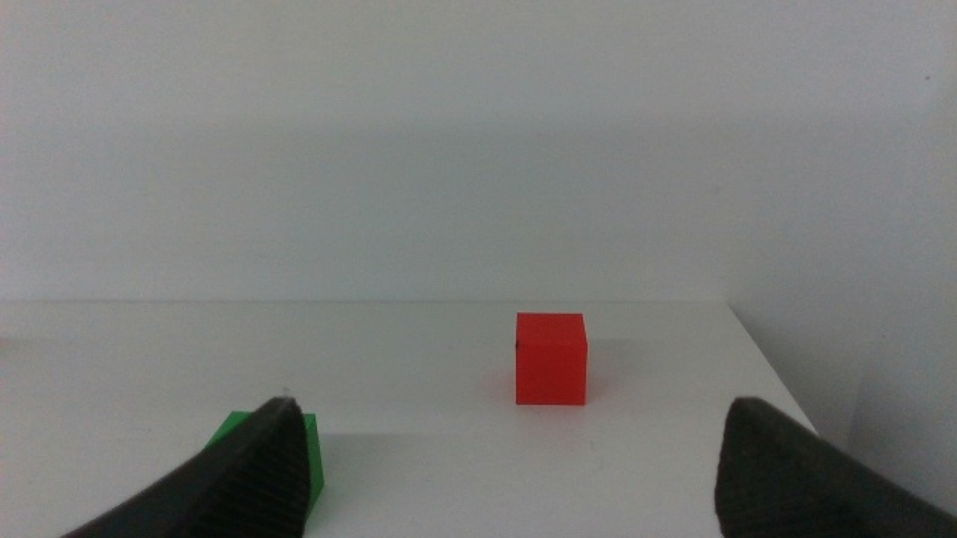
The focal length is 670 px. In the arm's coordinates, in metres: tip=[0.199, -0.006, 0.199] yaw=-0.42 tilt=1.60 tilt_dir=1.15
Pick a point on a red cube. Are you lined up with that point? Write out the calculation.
Red cube: pixel (551, 359)
Spot straight below the gripper: below the picture
Error right in the picture ≈ 0.041 m
Error up in the picture ≈ 0.322 m
Picture right, in the arm's axes = (cos(yaw), sin(yaw)) = (cos(-0.42), sin(-0.42)) = (0.913, -0.408)
Picture up, in the arm's axes = (-sin(yaw), cos(yaw)) = (0.408, 0.913)
Move = error right × picture right + error up × picture up = 0.041 × (0.913, -0.408) + 0.322 × (0.408, 0.913) = (0.169, 0.277) m
Target = tip + move = (0.199, -0.006) + (0.169, 0.277) = (0.368, 0.271) m
Length of the move = √(0.169² + 0.277²) = 0.324 m
Lined up (within 0.02 m)? 0.324 ≥ 0.02, so no
